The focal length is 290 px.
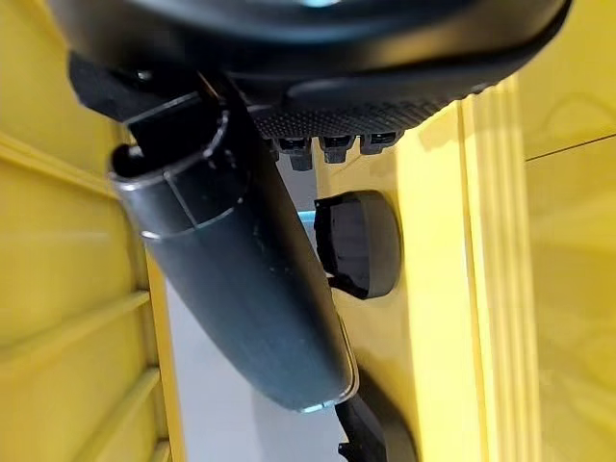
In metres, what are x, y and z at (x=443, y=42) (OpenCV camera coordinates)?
(0.026, -0.038, 0.055)

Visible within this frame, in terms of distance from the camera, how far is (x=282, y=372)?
79 millimetres

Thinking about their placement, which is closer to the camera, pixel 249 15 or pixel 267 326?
pixel 249 15

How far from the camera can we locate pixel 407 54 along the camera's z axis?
5.7 cm

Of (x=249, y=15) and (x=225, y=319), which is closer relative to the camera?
(x=249, y=15)

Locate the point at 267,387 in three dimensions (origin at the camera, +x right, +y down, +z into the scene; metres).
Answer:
(-0.012, 0.044, 0.087)

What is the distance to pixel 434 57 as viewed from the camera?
58 mm

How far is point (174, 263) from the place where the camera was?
6.5cm

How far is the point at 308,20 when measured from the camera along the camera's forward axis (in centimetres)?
4.7

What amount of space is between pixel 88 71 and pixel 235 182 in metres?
0.034

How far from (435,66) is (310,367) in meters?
0.079

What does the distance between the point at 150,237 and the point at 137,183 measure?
0.012 m

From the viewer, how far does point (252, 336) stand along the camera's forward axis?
0.073 m

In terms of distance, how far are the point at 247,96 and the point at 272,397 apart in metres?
0.087

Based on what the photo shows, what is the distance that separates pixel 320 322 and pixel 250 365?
0.023 metres

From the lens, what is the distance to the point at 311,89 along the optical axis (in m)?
0.062

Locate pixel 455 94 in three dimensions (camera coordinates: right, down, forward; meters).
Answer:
(0.036, -0.035, 0.070)

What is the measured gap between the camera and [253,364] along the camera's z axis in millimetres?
80

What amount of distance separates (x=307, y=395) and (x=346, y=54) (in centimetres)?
8.8

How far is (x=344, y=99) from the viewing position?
0.218 feet
